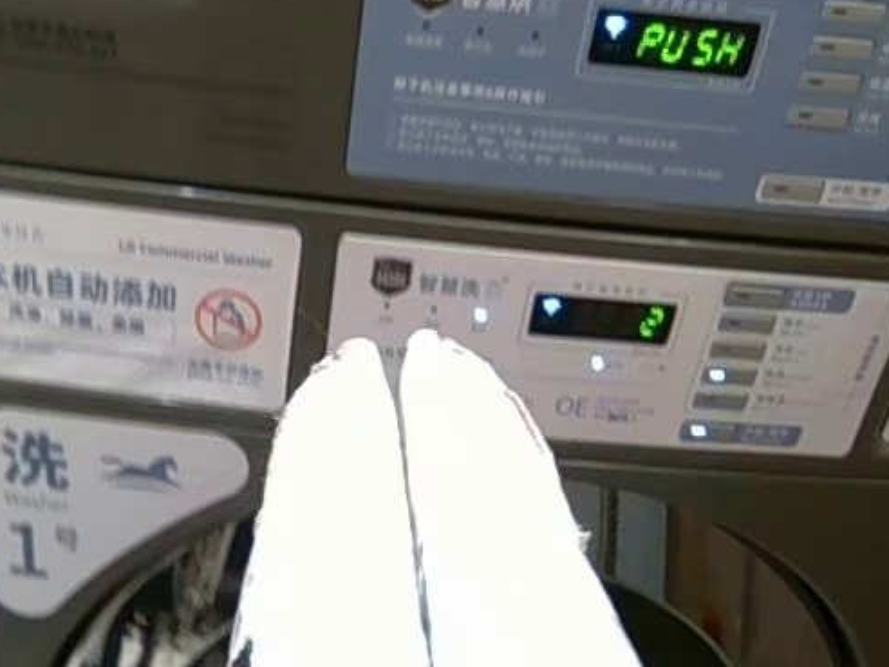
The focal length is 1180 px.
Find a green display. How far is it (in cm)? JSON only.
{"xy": [665, 44], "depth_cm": 49.3}
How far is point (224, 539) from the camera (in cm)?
66.3
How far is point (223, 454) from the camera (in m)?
0.626
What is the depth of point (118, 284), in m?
0.574
